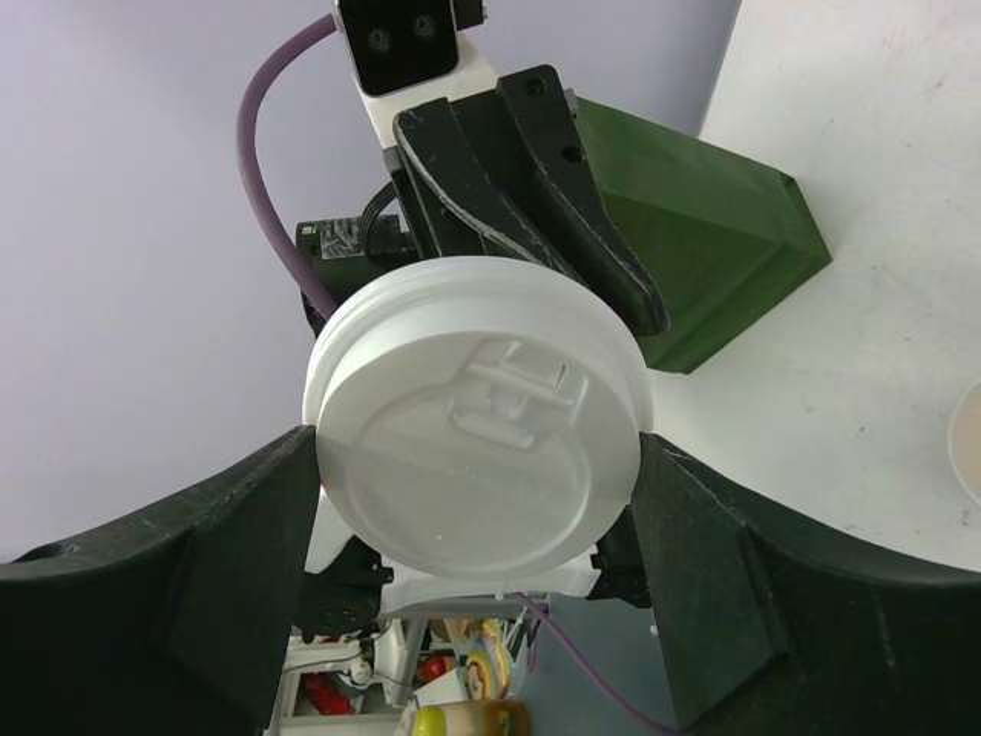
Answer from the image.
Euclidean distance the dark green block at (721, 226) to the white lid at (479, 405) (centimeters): 42.6
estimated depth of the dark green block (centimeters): 49.0
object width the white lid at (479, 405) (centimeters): 8.1
